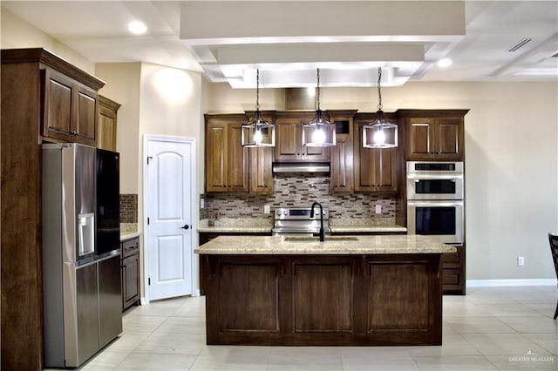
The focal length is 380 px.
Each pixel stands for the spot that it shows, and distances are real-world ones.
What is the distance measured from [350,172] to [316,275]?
2384 mm

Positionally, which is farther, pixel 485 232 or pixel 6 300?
pixel 485 232

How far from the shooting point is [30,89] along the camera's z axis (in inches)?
116

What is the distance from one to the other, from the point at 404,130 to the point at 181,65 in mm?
3165

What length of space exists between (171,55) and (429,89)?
12.5ft

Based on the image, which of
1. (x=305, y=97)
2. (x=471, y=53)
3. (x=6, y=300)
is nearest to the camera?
(x=6, y=300)

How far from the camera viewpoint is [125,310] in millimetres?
4570

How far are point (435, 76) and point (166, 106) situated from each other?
386 centimetres

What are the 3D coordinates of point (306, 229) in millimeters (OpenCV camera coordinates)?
(395, 634, 5508)

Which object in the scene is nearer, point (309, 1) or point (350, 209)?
point (309, 1)

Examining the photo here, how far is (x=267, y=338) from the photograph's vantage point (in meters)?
3.47

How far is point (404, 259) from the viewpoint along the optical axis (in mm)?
3428

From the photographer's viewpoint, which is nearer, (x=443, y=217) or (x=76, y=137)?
(x=76, y=137)

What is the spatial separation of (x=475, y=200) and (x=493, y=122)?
4.03ft

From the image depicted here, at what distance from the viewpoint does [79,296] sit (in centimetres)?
305

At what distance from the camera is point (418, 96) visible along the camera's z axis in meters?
5.86

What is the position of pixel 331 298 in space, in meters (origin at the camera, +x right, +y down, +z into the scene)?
(0.48, 1.02, 3.46)

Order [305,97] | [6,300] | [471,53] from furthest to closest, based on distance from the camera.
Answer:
[305,97]
[471,53]
[6,300]

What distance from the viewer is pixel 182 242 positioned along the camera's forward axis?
5199 millimetres

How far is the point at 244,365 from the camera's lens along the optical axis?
123 inches

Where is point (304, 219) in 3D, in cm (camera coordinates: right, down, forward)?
(38, 51, 567)

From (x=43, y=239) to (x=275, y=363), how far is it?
2105 millimetres

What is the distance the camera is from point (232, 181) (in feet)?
18.2
